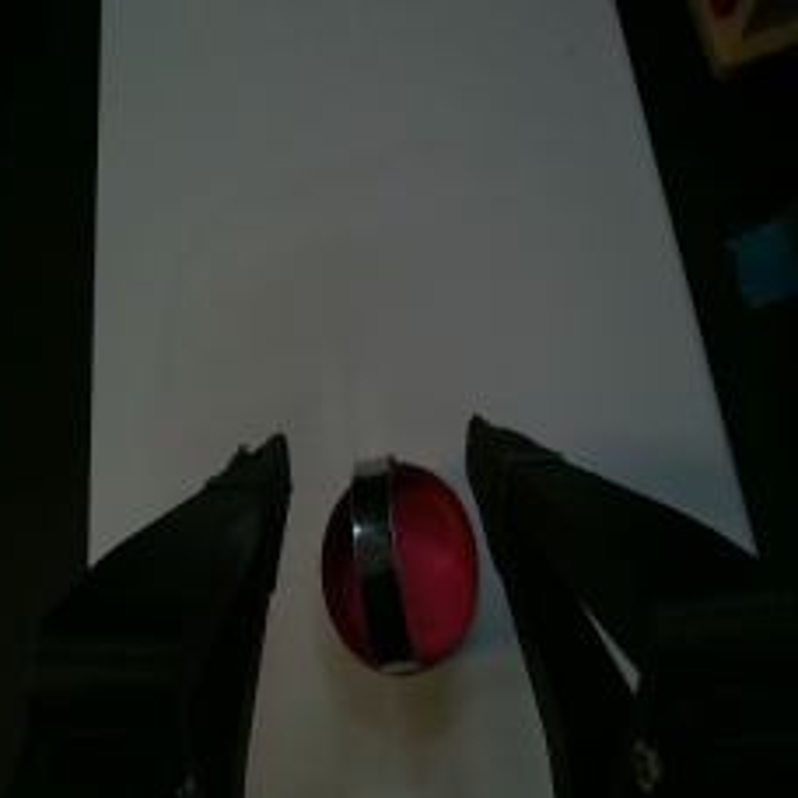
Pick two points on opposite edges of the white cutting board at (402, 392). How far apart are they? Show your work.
True span ≈ 26.0 cm
Edge pixels: (96, 392), (712, 392)
Span in the image = 712 - 96 = 616 px
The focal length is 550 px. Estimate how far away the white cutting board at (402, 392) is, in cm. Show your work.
Depth = focal length · true span / span in the image = 550 · 26.0 / 616 = 23.2 cm
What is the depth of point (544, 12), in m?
0.246
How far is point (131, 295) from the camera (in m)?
0.271
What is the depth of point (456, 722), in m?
0.190
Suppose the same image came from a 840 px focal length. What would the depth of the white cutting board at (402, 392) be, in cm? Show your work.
Depth = focal length · true span / span in the image = 840 · 26.0 / 616 = 35.5 cm
